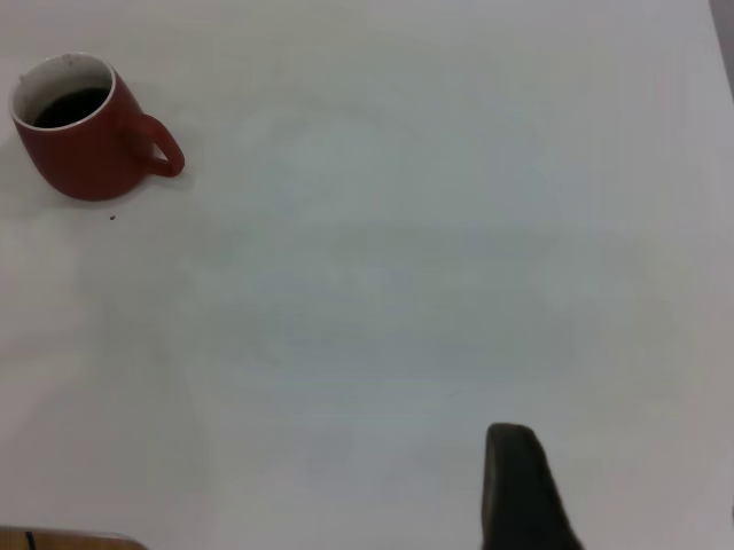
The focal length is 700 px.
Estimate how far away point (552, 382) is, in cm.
49.8
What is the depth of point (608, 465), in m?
0.468
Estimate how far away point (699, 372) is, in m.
0.500
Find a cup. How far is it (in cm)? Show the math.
Position in the image: (86, 133)
Opposite edges: (35, 163), (137, 102)
Apparent span = sqrt((137 - 35)**2 + (163 - 102)**2) = 119 px
Physical span ~ 9.3 cm
Depth = focal length * physical span / apparent span = 700 * 9.3 / 119 = 54.7 cm
